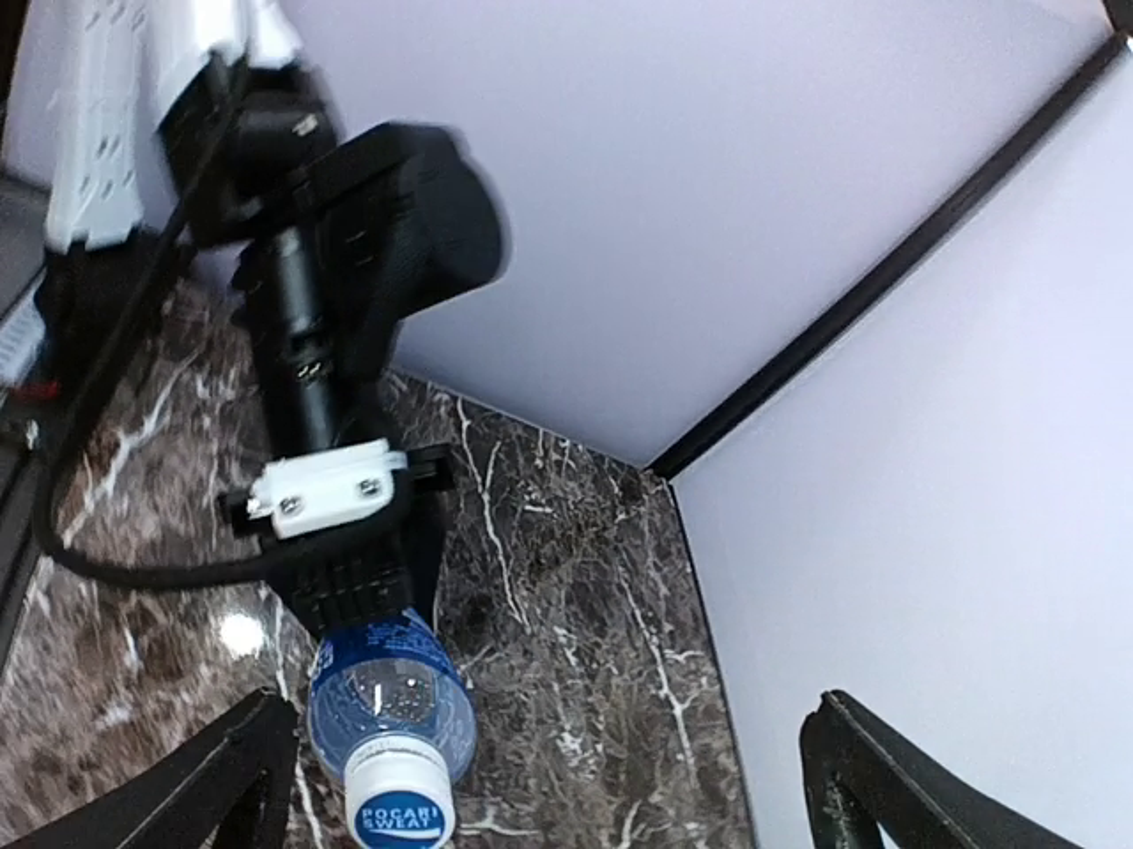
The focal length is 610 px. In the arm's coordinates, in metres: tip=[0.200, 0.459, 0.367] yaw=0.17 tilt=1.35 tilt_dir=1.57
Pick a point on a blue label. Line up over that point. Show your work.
Blue label: pixel (395, 821)
Where the gripper would land: (377, 799)
Error right in the image ≈ 0.007 m
Error up in the image ≈ -0.005 m
Image right, in the arm's axes = (cos(yaw), sin(yaw)) = (cos(0.17), sin(0.17)) = (0.986, 0.169)
Image up, in the arm's axes = (-sin(yaw), cos(yaw)) = (-0.169, 0.986)
Move = error right · image right + error up · image up = 0.007 · (0.986, 0.169) + (-0.005) · (-0.169, 0.986) = (0.008, -0.004) m
Goal = tip + move = (0.200, 0.459) + (0.008, -0.004) = (0.208, 0.455) m
Length of the move = √(0.008² + (-0.004)²) = 0.009 m
Already lined up (within 0.02 m)? 0.009 < 0.02, so yes
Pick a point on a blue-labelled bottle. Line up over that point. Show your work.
Blue-labelled bottle: pixel (392, 720)
Where the gripper would land: (377, 799)
Error right in the image ≈ 0.005 m
Error up in the image ≈ 0.028 m
Image right, in the arm's axes = (cos(yaw), sin(yaw)) = (cos(0.17), sin(0.17)) = (0.986, 0.169)
Image up, in the arm's axes = (-sin(yaw), cos(yaw)) = (-0.169, 0.986)
Move = error right · image right + error up · image up = 0.005 · (0.986, 0.169) + 0.028 · (-0.169, 0.986) = (0.000, 0.028) m
Goal = tip + move = (0.200, 0.459) + (0.000, 0.028) = (0.200, 0.487) m
Length of the move = √(0.000² + 0.028²) = 0.028 m
Already lined up (within 0.02 m)? 0.028 ≥ 0.02, so no
